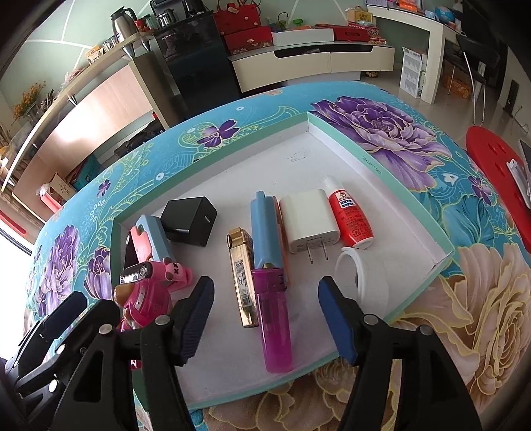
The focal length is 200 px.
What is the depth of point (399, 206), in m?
0.162
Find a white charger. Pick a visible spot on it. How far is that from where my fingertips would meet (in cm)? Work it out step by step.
Where the fingertips would meet: at (266, 284), depth ≈ 12.9 cm
White charger: at (310, 225), depth ≈ 15.2 cm
Forward = object depth - fingertip depth = 15.2 - 12.9 = 2.3 cm
Right of the fingertips ≈ 3.4 cm
Down from the fingertips ≈ -3.9 cm
Distance = √(forward² + right² + down²) = √(2.3² + 3.4² + (-3.9)²) = 5.7 cm
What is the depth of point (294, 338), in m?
0.138
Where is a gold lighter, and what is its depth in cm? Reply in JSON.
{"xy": [238, 240], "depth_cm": 16.6}
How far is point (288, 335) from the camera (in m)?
0.123
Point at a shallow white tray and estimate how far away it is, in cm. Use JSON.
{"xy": [292, 160], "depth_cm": 22.7}
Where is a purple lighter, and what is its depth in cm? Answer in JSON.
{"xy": [269, 289], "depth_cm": 12.1}
